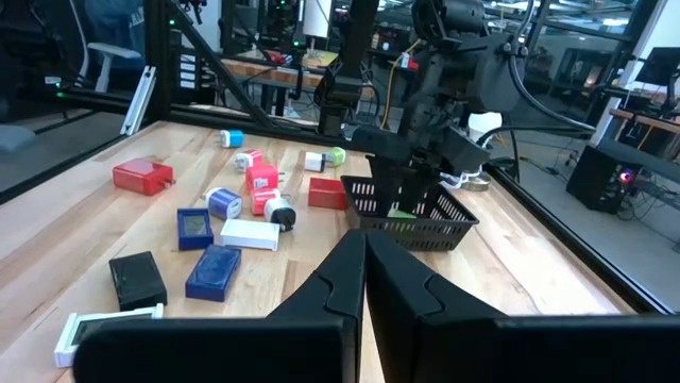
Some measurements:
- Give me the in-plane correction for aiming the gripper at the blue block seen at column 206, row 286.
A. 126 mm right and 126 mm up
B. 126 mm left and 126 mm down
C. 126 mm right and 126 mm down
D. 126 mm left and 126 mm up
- B. 126 mm left and 126 mm down
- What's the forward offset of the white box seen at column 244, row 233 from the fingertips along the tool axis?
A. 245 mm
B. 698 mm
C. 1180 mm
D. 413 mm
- A. 245 mm
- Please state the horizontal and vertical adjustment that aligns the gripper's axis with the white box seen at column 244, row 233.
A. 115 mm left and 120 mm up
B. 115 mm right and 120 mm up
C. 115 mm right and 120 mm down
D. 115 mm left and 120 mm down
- D. 115 mm left and 120 mm down
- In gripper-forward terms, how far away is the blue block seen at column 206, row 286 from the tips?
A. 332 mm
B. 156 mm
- B. 156 mm
